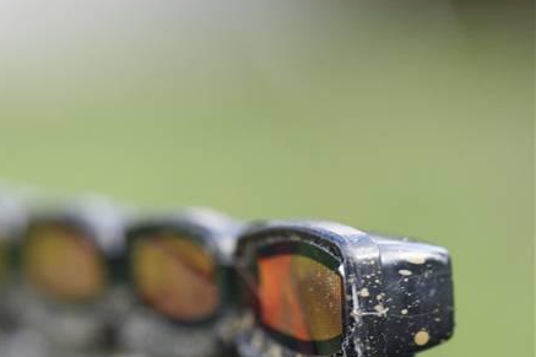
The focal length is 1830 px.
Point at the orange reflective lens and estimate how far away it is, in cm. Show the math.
Pixel: (301, 301)
Endpoints: (272, 254), (333, 351)
Size in the image = √((333 - 272)² + (351 - 254)²) = 115 px
Physical size ≈ 1.2 cm
Distance from the camera = focal length × physical size / size in the image = 1830 × 1.2 / 115 = 19.1 cm
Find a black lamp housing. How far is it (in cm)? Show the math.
Pixel: (371, 299)
Endpoints: (241, 299), (451, 299)
Size in the image = 451 - 241 = 210 px
Physical size ≈ 2.1 cm
Distance from the camera = focal length × physical size / size in the image = 1830 × 2.1 / 210 = 18.3 cm
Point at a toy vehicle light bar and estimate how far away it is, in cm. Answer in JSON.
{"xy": [174, 296], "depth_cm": 22.0}
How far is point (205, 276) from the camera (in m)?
0.21
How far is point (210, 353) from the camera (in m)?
0.21
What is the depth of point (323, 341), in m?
0.18
